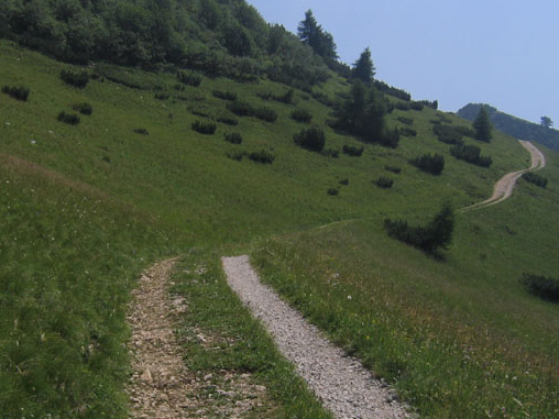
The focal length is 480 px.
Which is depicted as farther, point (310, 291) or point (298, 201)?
point (298, 201)

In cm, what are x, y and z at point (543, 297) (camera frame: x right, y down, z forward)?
(2719, 928, 5203)

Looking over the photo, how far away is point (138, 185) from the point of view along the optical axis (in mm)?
37228

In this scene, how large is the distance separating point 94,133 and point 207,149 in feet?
53.6

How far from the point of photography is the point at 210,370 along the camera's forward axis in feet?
35.4

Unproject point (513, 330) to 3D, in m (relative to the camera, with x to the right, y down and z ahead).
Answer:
(12.96, 6.81, 27.67)

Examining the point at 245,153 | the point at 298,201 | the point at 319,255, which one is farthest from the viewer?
the point at 245,153

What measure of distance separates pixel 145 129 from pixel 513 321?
43.4 meters

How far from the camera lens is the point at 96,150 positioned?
42.2 meters

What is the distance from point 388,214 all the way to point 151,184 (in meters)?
31.5

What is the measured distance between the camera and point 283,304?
1659 centimetres

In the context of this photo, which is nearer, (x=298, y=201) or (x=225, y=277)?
(x=225, y=277)

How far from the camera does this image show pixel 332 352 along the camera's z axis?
12.3m

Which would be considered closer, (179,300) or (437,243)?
(179,300)

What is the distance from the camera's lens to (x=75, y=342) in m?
9.91

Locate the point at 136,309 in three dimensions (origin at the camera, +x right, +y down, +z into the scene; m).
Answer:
(-4.60, 3.23, 15.02)

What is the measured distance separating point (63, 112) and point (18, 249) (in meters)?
40.5

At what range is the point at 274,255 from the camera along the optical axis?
2353 centimetres

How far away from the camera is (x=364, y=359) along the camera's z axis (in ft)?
38.2

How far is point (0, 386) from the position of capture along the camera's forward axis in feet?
22.7

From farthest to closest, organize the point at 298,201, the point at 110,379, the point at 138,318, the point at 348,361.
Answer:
the point at 298,201
the point at 138,318
the point at 348,361
the point at 110,379

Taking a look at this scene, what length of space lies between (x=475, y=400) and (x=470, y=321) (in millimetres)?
13964

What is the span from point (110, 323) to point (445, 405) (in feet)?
26.9
